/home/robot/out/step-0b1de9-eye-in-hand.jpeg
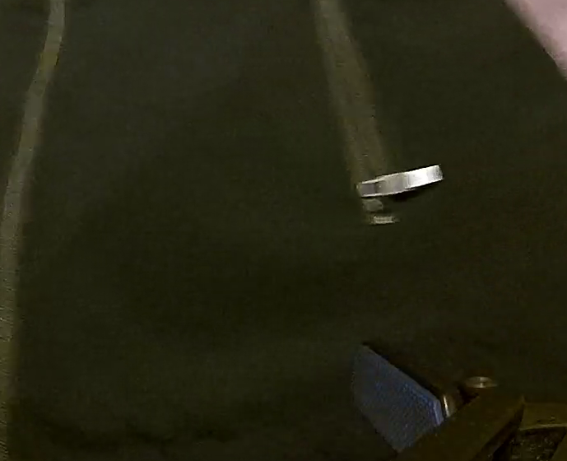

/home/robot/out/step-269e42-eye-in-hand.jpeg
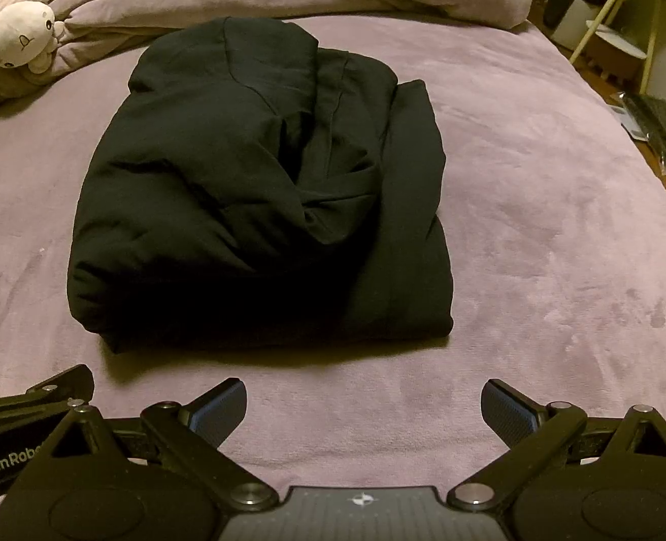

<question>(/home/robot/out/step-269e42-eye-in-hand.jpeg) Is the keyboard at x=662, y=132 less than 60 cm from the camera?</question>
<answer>No</answer>
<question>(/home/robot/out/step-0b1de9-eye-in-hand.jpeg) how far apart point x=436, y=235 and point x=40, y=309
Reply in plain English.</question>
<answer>Around 17.5 cm.</answer>
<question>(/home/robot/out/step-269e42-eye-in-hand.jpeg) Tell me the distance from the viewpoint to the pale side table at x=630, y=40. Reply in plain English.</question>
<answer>131.1 cm.</answer>
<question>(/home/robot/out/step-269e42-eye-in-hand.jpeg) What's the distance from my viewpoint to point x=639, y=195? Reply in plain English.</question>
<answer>34.2 cm or so.</answer>
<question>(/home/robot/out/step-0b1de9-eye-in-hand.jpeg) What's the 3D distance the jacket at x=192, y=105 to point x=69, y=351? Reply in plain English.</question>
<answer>Around 13.5 cm.</answer>
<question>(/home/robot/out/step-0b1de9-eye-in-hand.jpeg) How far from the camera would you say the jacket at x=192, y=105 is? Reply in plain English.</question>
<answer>Around 30.1 cm.</answer>
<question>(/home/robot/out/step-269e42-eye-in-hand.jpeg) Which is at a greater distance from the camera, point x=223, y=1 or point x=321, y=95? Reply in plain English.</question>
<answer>Point x=223, y=1 is the farther one.</answer>
